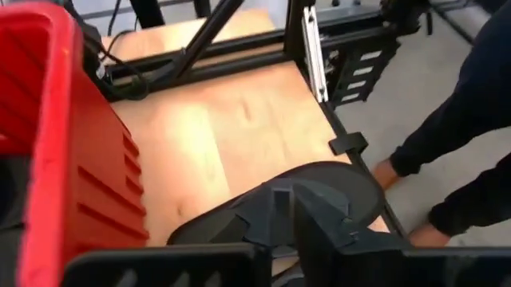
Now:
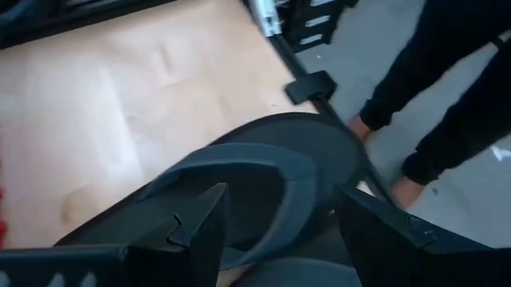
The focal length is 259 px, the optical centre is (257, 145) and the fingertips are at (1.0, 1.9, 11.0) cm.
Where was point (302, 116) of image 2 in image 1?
[339, 165]
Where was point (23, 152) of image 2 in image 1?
[154, 167]
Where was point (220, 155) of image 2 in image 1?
[283, 185]
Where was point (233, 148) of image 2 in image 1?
[292, 181]
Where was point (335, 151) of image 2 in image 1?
[361, 192]
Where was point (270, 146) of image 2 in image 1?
[318, 184]
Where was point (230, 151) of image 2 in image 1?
[290, 183]
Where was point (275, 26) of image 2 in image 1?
[325, 94]
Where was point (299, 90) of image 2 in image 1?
[338, 145]
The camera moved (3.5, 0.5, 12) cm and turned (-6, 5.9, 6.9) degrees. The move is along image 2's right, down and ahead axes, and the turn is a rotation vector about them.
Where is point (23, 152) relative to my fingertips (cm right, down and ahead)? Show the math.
In image 1: (154, 167)
Lens distortion: small
With the camera's turn undone = (154, 167) rotated by (6, -5.9, -6.9) degrees = (124, 155)
Disparity in x = 124 - 23 = 101 px
Pixels from centre = 124 - 257 = -133 px
Depth = (focal length * move right - pixels from centre * move ahead) / disparity = (259 * 3.5 - (-133) * 12) / 101 = (906.5 - (-1596)) / 101 = 2502.5 / 101 = 24.8 cm
Right of the camera ≈ -22.7 cm
Down from the camera ≈ 0.7 cm
From the fingertips = (right, down, depth) - fingertips = (-22.7, 0.7, 24.8) - (1.0, 1.9, 11.0) = (-23.7, -1.2, 13.8) cm
Between the fingers? no
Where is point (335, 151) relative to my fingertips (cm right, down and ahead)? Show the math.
In image 1: (361, 192)
Lens distortion: small
With the camera's turn undone = (361, 192) rotated by (6, -5.9, -6.9) degrees = (333, 153)
Disparity in x = 333 - 335 = -2 px, too small to triangulate
Depth by eye ≈ 23.5 cm
Right of the camera = (x - centre x) * depth / focal length = (335 - 257) * 23.5 / 259 = 7.1 cm
Down from the camera = (y - centre y) * depth / focal length = (151 - 145) * 23.5 / 259 = 0.5 cm
From the fingertips = (right, down, depth) - fingertips = (7.1, 0.5, 23.5) - (1.0, 1.9, 11.0) = (6.1, -1.4, 12.5) cm
Between the fingers? no
